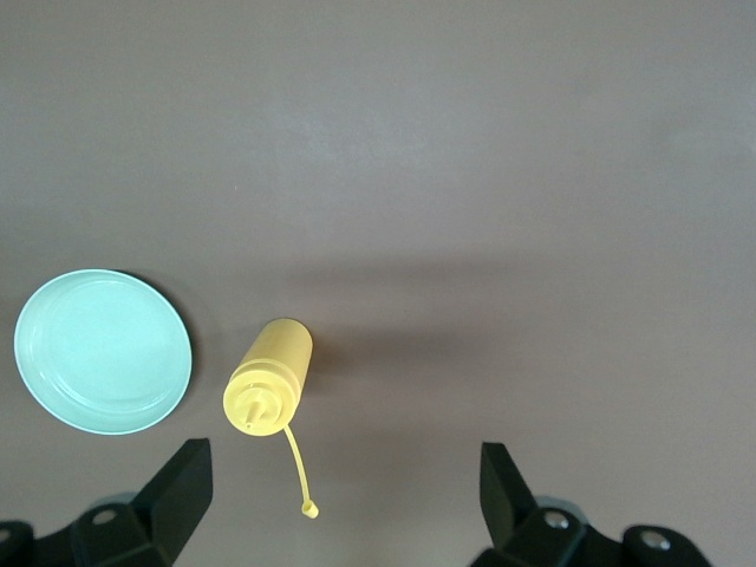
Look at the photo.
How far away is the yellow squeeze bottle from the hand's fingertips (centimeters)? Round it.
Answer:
24
